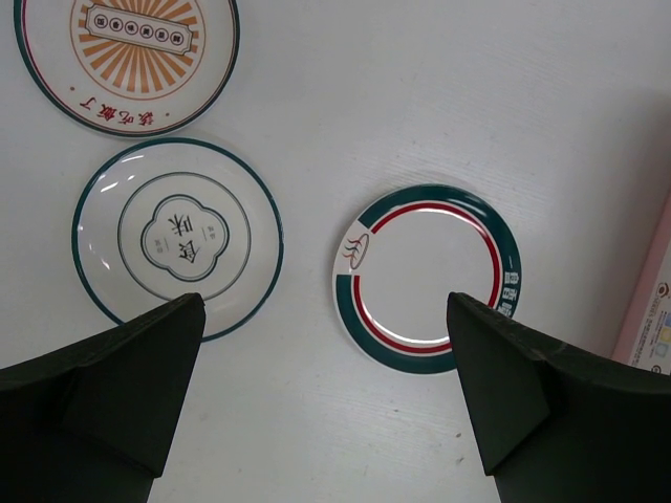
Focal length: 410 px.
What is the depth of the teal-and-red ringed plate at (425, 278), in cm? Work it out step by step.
Real span ≈ 17.8 cm
Opposite edges: (354, 339), (495, 211)
Span in pixels = sqrt((495 - 354)^2 + (339 - 211)^2) = 190 px
Distance = focal length * real span / span in pixels = 410 * 17.8 / 190 = 38.4 cm
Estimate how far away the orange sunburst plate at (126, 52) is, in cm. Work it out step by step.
Real span ≈ 16.5 cm
Opposite edges: (29, 68), (231, 68)
Span in pixels = 231 - 29 = 202 px
Distance = focal length * real span / span in pixels = 410 * 16.5 / 202 = 33.5 cm
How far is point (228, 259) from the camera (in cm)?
37.3
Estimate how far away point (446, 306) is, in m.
0.396
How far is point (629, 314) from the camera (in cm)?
39.8
